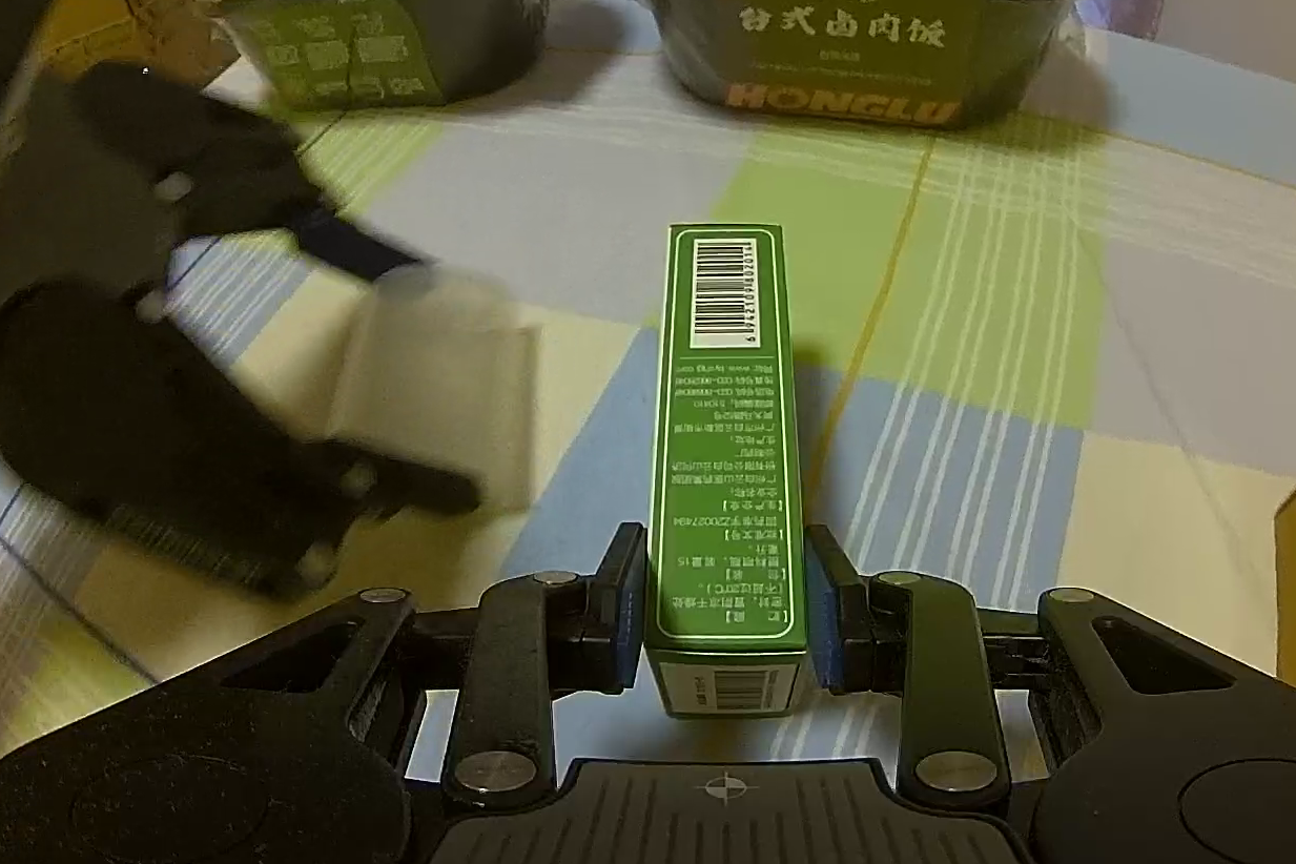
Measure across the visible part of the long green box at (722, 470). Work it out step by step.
True size ≈ 2.7 cm
Edge pixels: (653, 470), (799, 470)
Size in pixels = 799 - 653 = 146 px
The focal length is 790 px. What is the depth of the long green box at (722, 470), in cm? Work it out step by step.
Depth = focal length * true size / size in pixels = 790 * 2.7 / 146 = 14.6 cm
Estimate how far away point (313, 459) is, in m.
0.163
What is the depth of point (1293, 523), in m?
0.176
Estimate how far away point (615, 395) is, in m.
0.240
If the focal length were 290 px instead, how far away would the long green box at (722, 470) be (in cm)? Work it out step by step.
Depth = focal length * true size / size in pixels = 290 * 2.7 / 146 = 5.4 cm
